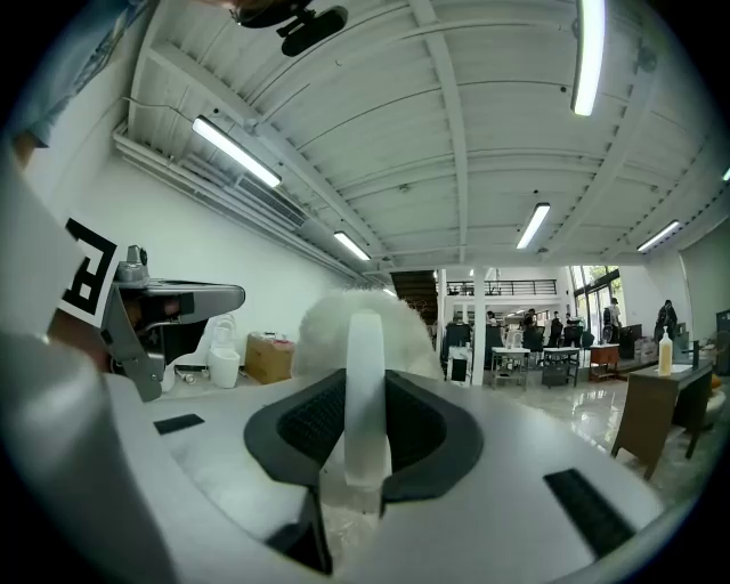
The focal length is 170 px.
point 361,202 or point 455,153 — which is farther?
point 361,202

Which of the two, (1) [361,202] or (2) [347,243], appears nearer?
(1) [361,202]

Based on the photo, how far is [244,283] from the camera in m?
2.661

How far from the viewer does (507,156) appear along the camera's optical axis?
1.277m

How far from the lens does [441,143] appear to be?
137.6 cm

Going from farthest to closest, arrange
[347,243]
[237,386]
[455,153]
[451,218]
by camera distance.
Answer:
[347,243] → [451,218] → [237,386] → [455,153]

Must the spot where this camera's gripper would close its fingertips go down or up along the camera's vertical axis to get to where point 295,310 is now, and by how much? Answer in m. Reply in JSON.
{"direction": "down", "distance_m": 0.481}

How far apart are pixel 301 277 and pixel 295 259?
0.432 meters

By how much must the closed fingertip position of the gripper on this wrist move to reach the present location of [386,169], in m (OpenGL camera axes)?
(0.241, 1.463, -1.736)

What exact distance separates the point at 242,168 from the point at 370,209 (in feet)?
6.562

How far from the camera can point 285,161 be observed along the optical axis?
5.236 feet

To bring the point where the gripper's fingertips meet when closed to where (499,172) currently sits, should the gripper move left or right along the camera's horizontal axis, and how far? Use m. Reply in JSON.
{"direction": "right", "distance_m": 1.553}

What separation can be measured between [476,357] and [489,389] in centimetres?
72.6

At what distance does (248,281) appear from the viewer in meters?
2.722

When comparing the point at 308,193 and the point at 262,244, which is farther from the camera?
the point at 262,244

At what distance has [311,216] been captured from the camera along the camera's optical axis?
2706 mm

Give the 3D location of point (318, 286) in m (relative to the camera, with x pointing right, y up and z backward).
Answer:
(-1.202, -0.008, -4.255)

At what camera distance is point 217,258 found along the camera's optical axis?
7.382ft

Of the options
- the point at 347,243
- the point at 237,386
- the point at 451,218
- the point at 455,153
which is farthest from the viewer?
the point at 347,243

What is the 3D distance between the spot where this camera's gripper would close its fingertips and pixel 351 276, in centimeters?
530.5

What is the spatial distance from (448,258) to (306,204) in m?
3.366

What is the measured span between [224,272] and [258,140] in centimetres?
201.5

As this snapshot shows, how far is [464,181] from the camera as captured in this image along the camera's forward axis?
64.36 inches

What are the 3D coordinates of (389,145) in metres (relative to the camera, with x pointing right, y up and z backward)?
(0.240, 1.481, -1.511)

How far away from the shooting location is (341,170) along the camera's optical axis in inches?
75.64

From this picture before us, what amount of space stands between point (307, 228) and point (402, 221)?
1.895 meters

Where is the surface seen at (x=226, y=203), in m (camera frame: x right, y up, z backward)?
(-2.095, 1.241, -2.020)
